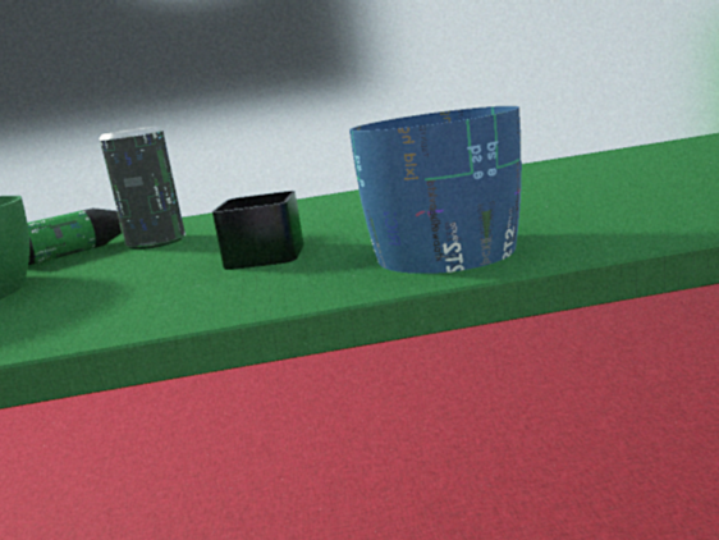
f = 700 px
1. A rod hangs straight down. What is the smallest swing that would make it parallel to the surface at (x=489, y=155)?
~2 deg
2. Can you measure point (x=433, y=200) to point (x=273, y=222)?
~16.1 centimetres
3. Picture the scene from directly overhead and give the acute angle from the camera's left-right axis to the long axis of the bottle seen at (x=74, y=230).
~42 deg
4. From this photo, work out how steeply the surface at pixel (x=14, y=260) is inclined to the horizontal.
~73 deg
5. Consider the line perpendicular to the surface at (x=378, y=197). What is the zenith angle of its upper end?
~85 deg
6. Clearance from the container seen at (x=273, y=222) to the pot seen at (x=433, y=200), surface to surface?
~7.1 centimetres
